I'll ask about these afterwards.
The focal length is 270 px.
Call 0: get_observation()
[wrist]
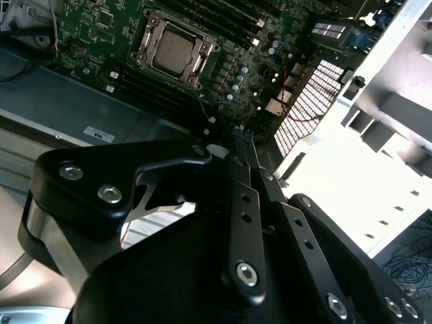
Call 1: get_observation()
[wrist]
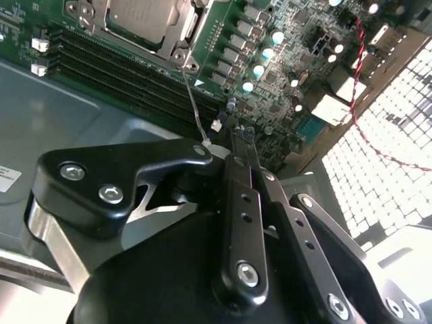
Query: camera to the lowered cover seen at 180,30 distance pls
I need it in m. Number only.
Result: 0.187
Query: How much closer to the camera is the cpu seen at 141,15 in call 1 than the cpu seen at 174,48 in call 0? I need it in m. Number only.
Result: 0.156
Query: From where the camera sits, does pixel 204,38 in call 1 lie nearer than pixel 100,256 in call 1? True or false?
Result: False.
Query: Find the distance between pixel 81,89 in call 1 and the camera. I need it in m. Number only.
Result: 0.226
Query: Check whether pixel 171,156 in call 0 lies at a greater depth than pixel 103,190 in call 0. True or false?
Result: True.
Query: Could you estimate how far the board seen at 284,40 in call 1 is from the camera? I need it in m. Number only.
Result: 0.191
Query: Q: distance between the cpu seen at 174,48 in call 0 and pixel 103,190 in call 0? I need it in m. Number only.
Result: 0.305
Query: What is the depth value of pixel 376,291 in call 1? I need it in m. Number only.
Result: 0.080
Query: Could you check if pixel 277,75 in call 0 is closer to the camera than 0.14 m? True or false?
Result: False.
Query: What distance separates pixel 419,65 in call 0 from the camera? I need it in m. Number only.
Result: 0.365
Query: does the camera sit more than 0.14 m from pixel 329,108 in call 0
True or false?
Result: True.
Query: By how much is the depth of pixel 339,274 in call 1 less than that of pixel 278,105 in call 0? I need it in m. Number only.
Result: 0.259
